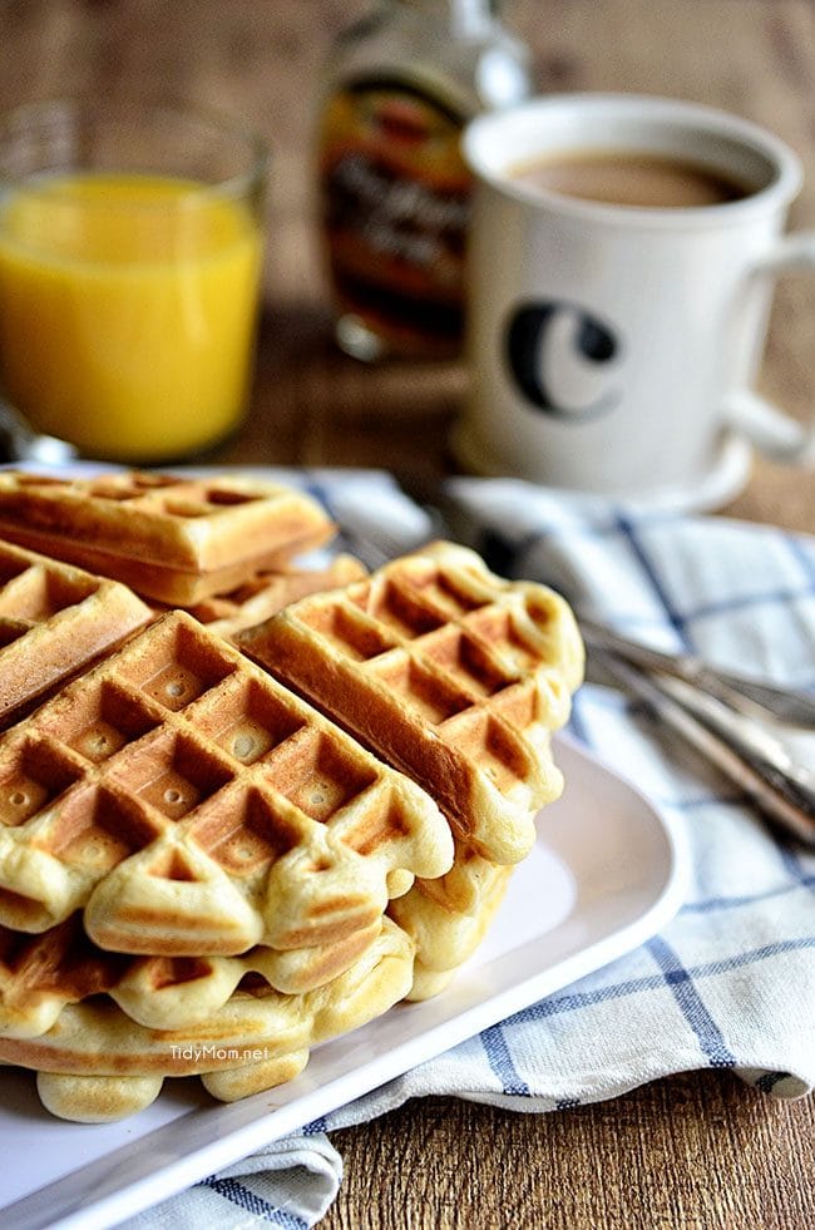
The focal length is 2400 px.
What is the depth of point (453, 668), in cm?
53.5
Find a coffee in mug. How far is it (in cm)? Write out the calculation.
Position in the image: (632, 179)
Opposite edges: (509, 169), (750, 189)
Apparent size = sqrt((750 - 509)^2 + (189 - 169)^2) = 242 px
True size: about 7.0 cm
Distance = focal length * true size / apparent size = 2400 * 7.0 / 242 = 69.4 cm
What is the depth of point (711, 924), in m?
0.546
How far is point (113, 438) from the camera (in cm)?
69.9
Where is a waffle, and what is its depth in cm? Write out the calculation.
Position in the image: (441, 683)
Opposite edges: (314, 596), (559, 774)
Apparent size = sqrt((559 - 314)^2 + (774 - 596)^2) = 303 px
True size: about 6.6 cm
Distance = focal length * true size / apparent size = 2400 * 6.6 / 303 = 52.3 cm
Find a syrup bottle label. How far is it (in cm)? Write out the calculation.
Position in the image: (395, 210)
Opposite edges: (378, 77), (415, 347)
Apparent size = sqrt((415 - 378)^2 + (347 - 77)^2) = 273 px
True size: about 8.3 cm
Distance = focal length * true size / apparent size = 2400 * 8.3 / 273 = 73.0 cm
